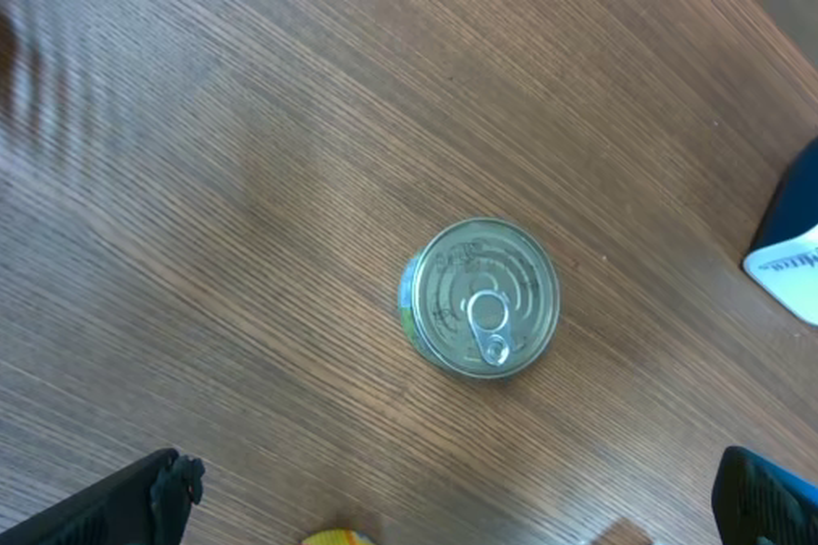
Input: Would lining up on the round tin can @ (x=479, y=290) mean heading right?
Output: Yes.
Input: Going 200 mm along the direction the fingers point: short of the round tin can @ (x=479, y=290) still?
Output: No.
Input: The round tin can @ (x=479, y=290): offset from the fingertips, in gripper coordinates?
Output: Right: 13 mm, down: 36 mm, forward: 153 mm.
